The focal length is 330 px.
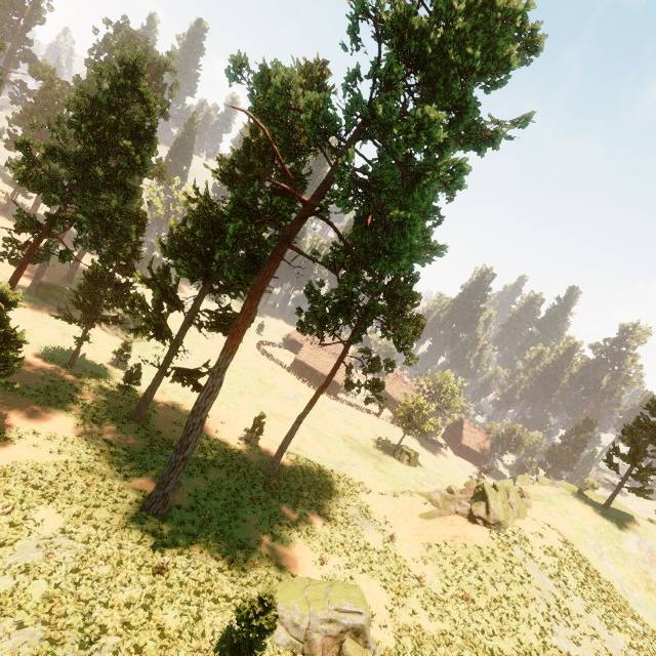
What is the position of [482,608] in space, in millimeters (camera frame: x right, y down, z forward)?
(9752, 17721, 20734)

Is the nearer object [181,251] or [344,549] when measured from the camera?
[344,549]

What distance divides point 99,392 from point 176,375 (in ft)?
29.4

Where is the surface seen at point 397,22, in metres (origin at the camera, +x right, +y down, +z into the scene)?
(2.98, -13.20, 14.15)

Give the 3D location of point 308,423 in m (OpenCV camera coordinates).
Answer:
(-3.05, 14.64, 50.09)

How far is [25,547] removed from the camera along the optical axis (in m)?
14.2

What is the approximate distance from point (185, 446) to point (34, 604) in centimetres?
815

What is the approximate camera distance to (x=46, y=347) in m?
32.4

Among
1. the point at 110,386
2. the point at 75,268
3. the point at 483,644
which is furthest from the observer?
the point at 75,268

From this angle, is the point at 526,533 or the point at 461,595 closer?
the point at 461,595

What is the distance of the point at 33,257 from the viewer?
78.2ft

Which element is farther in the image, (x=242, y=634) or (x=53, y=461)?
(x=53, y=461)

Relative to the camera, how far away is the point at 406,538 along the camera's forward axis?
27.0 metres

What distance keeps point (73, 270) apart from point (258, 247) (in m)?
39.1

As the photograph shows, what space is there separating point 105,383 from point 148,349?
14.9 metres

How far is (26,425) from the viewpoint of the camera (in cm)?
2145

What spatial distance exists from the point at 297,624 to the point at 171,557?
7042 mm

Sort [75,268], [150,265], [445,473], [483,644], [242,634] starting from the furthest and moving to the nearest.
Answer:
[445,473] → [75,268] → [150,265] → [483,644] → [242,634]

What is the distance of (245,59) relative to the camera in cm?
1853

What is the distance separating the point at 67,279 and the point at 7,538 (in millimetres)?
48090

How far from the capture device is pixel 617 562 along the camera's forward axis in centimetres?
2872

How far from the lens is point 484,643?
61.0ft

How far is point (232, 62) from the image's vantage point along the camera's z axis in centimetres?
1897
